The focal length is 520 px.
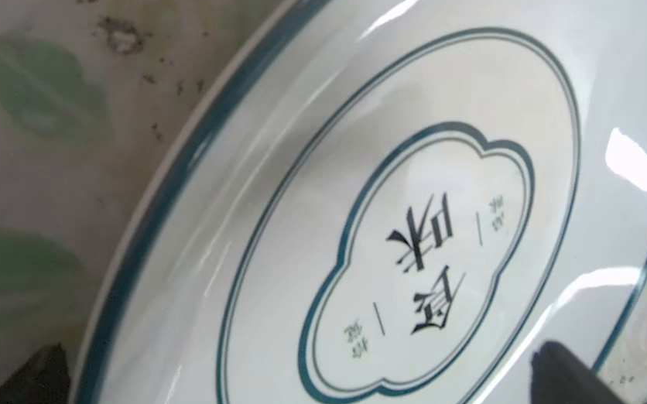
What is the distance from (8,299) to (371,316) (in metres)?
0.087

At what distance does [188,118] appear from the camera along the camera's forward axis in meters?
0.097

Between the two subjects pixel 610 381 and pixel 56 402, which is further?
pixel 610 381

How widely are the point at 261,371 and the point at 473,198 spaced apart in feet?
0.233

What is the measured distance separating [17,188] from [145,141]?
0.070 ft

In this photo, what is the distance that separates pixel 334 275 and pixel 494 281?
71mm

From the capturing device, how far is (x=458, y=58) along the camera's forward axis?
0.121m

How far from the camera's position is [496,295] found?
0.184 meters

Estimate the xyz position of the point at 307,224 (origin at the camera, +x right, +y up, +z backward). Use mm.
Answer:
(-4, -4, -118)

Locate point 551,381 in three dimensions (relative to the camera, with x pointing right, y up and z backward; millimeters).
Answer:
(38, -27, -99)

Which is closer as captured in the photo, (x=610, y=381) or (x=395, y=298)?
(x=395, y=298)

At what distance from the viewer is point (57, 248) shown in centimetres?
9.5

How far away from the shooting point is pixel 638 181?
21.0cm

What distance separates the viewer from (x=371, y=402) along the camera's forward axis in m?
0.166

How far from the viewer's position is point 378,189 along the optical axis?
127 millimetres

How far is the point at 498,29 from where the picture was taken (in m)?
0.123

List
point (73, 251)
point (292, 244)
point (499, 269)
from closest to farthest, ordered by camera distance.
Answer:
1. point (73, 251)
2. point (292, 244)
3. point (499, 269)

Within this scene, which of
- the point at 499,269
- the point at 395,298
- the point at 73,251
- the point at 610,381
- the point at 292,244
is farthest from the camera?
the point at 610,381

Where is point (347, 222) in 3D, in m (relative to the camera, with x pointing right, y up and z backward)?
(0.005, -0.003, -0.125)

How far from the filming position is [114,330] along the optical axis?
0.319 ft

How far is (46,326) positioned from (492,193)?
117 millimetres

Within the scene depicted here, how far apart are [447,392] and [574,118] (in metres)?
0.094

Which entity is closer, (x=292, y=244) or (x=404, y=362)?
(x=292, y=244)
